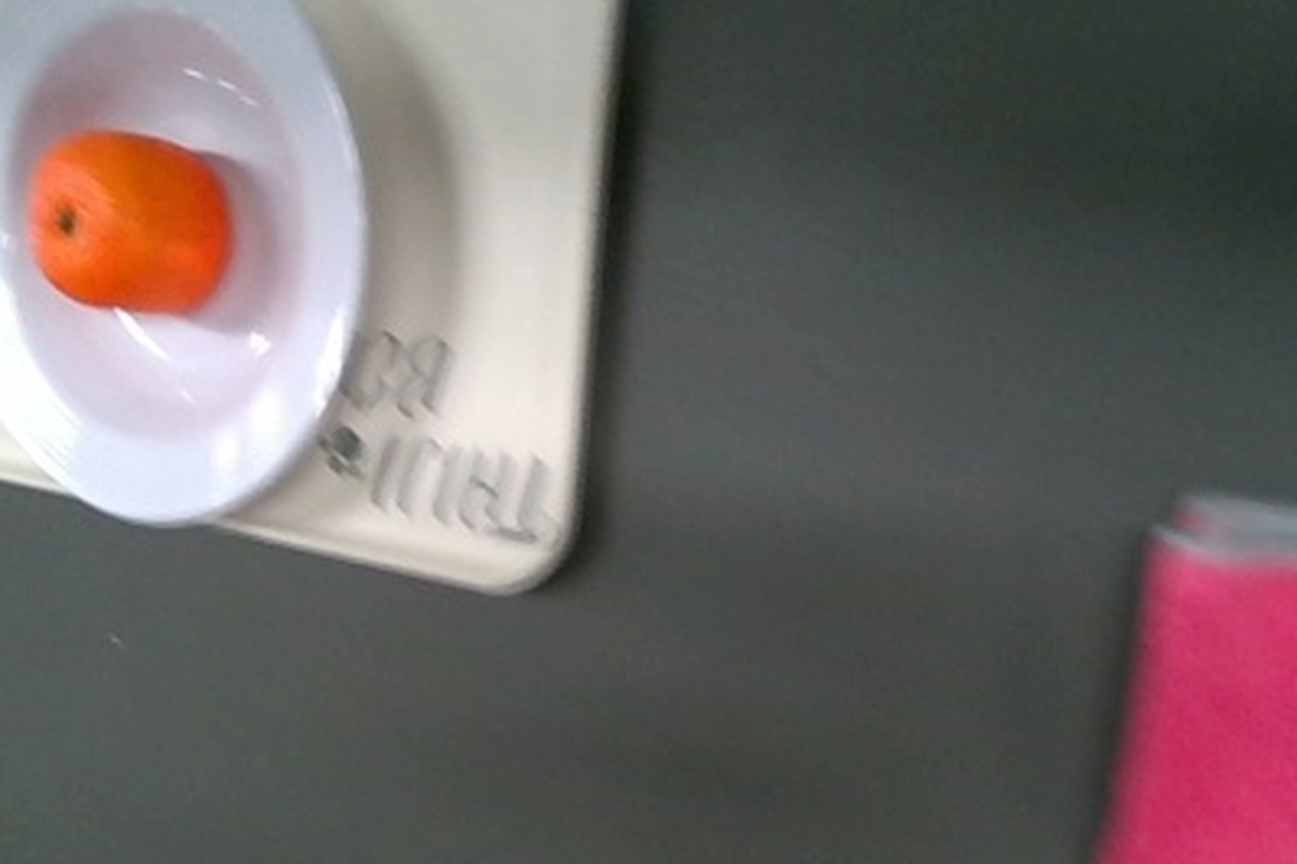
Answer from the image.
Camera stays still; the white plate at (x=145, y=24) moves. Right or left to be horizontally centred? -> right
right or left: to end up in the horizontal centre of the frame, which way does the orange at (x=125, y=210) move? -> right
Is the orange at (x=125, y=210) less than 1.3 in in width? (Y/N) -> N
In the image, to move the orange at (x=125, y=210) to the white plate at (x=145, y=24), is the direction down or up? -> up
